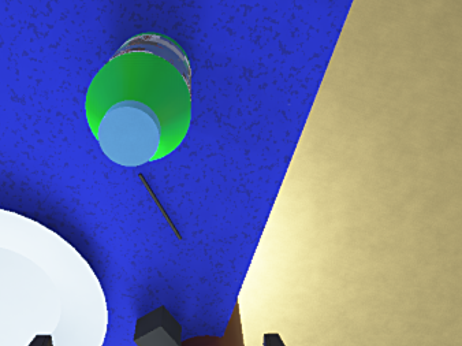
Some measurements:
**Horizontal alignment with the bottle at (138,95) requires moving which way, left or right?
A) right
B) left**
B

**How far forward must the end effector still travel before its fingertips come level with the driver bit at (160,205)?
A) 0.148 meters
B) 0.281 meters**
B

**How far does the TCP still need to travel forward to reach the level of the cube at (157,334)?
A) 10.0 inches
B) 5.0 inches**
A

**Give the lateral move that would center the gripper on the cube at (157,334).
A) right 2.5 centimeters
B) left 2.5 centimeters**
B

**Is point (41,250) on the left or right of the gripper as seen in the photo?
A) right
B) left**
B

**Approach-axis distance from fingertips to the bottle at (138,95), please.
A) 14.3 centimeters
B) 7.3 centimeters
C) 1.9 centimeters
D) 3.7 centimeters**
A

